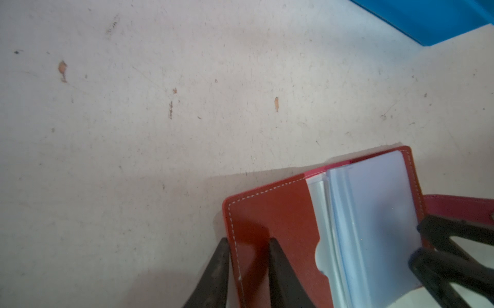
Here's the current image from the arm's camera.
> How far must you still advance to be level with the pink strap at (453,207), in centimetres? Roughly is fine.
Approx. 4 cm.
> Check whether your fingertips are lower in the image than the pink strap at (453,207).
Yes.
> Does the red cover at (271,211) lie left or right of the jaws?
Right.
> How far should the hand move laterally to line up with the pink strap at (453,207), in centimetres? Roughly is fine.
16 cm right.
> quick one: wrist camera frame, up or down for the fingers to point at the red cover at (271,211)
Up.
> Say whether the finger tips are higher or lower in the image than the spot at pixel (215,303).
Higher.
